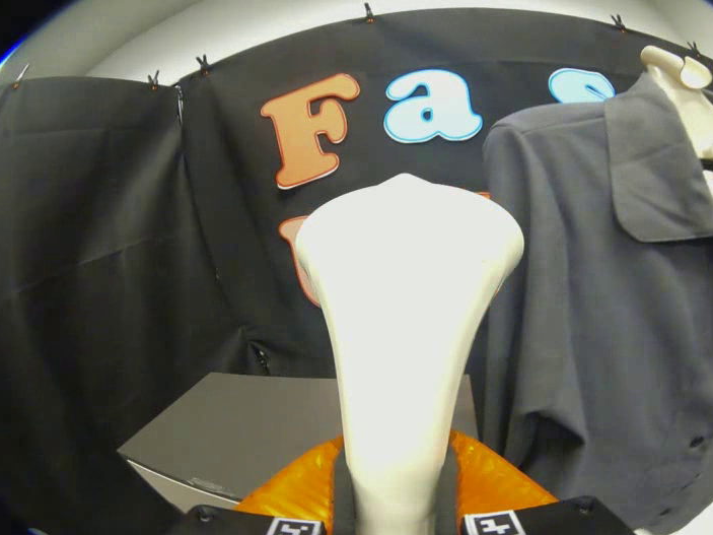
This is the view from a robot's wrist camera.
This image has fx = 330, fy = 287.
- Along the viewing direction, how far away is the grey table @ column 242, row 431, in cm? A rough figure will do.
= 42
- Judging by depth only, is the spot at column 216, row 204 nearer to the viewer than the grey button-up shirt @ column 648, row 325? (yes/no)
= no
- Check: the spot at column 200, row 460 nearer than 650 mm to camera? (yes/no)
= yes
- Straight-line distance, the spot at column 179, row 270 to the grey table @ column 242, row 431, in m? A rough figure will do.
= 0.63
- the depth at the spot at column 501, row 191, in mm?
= 235
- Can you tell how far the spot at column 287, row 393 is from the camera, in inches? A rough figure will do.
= 21
